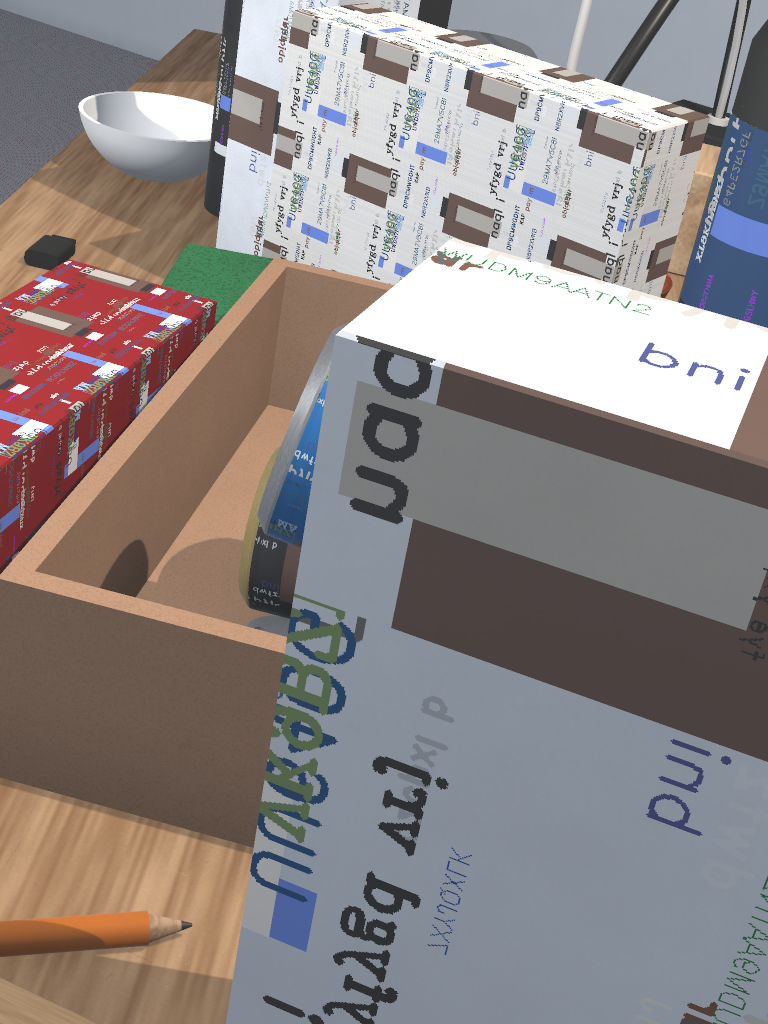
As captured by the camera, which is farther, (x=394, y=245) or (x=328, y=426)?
(x=394, y=245)

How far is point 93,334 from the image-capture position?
23.07 inches

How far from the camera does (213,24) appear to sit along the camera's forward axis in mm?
4615

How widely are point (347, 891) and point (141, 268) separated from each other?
60.0cm

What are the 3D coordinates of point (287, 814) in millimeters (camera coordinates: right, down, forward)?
(-20, 62, 299)

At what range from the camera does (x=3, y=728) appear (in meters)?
0.454

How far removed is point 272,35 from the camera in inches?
31.53

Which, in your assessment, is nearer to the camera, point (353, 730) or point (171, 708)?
point (353, 730)

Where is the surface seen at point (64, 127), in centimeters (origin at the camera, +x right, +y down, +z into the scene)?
(-87.4, -105.2, 400.5)

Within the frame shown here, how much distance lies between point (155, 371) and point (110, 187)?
403 millimetres

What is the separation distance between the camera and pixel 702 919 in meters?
0.272

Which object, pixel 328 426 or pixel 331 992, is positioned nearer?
pixel 328 426

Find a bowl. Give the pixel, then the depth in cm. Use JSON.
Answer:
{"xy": [150, 122], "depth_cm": 102.3}

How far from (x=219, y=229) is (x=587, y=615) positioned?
0.659 m

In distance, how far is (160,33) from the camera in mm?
4728

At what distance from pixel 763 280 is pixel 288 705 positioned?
552 millimetres

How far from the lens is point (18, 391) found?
0.534 meters

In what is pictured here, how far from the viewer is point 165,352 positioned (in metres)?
0.596
